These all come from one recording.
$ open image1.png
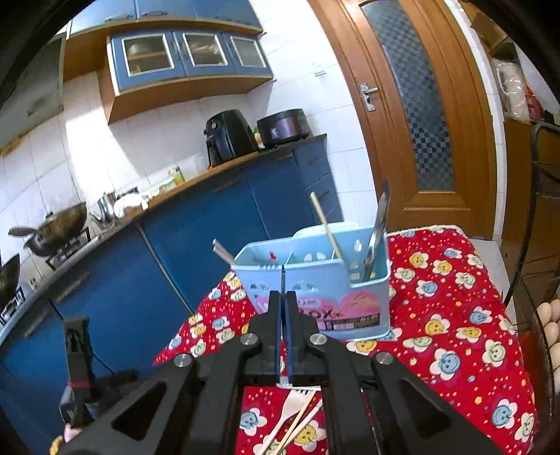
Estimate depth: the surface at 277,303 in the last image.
10.6 cm
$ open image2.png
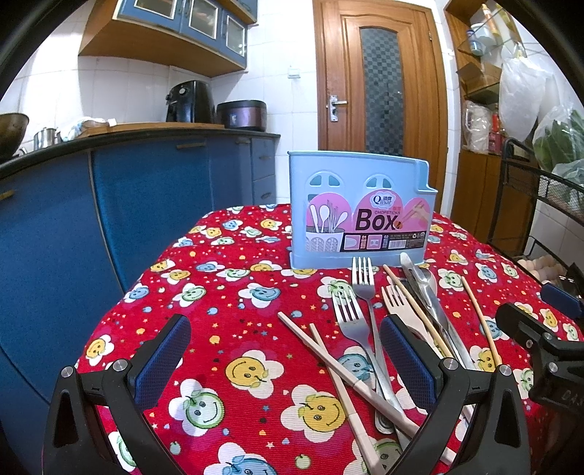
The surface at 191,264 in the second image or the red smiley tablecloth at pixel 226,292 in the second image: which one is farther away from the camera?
the surface at 191,264 in the second image
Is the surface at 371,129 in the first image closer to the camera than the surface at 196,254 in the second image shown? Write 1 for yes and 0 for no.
0
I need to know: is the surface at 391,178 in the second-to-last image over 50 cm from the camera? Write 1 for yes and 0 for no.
1
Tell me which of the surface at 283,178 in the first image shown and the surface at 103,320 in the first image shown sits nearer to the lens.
the surface at 103,320 in the first image shown
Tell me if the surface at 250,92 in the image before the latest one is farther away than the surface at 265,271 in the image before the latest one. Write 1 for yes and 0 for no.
1
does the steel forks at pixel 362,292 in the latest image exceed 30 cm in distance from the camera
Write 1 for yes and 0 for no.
0
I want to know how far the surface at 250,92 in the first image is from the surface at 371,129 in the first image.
99.5 cm
